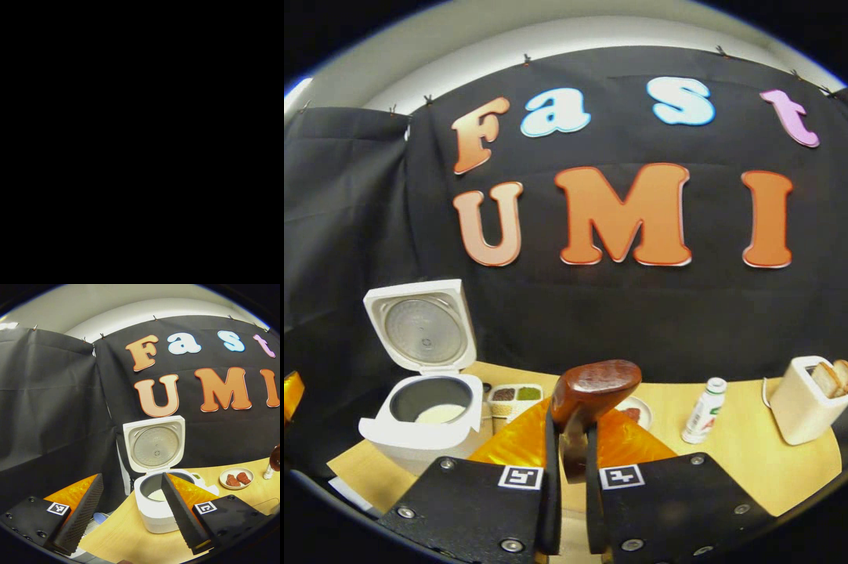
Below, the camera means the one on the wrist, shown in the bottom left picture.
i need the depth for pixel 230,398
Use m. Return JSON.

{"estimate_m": 0.588}

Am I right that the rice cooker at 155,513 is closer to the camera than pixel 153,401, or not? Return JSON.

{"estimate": true}

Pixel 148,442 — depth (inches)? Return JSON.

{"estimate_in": 18.2}

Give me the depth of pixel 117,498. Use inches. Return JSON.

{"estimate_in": 41.3}

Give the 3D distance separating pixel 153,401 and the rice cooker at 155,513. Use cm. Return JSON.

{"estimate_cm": 74.7}

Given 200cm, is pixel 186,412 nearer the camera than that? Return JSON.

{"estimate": true}

